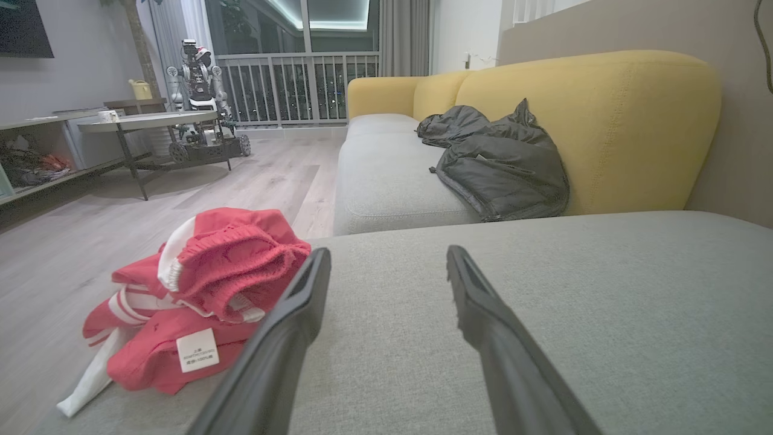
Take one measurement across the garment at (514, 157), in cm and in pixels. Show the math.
Physical size ≈ 29.9 cm
Edges: (443, 182), (554, 144)
Size in pixels = sqrt((554 - 443)^2 + (182 - 144)^2) = 117 px
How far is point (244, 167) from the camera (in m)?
2.39
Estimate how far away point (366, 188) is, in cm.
77.1
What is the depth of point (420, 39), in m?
3.33
